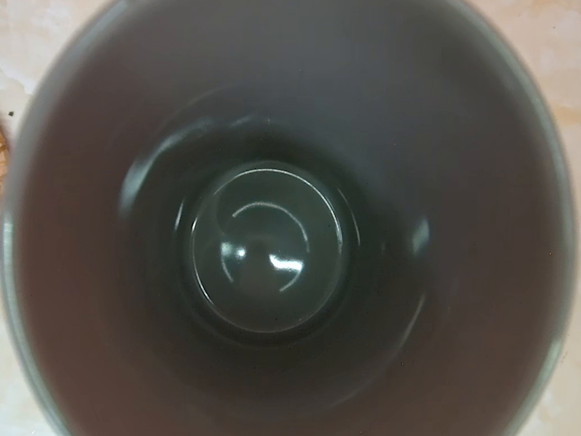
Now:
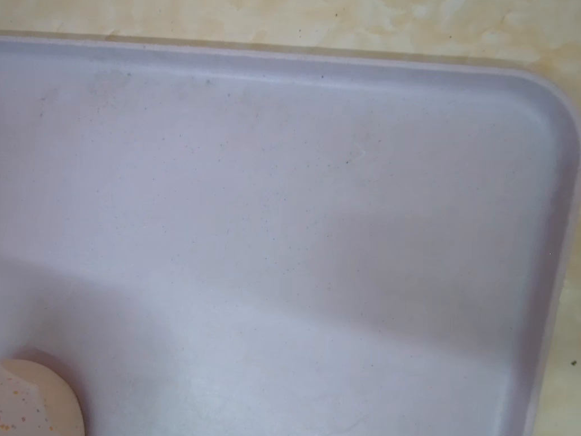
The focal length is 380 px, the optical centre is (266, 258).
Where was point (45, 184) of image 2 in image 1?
out of view
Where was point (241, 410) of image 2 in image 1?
out of view
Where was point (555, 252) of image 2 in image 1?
out of view
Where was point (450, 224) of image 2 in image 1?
out of view
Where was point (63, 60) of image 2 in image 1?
out of view
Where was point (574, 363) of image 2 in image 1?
out of view
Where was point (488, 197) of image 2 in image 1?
out of view
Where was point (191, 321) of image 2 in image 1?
out of view
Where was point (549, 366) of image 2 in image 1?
out of view
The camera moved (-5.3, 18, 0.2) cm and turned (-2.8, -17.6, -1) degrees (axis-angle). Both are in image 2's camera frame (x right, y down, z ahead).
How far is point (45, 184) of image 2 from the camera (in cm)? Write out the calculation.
In image 1: out of view, so can't triangulate
Depth ≈ 23.4 cm
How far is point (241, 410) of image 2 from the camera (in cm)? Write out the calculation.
In image 1: out of view, so can't triangulate
Depth ≈ 20.2 cm
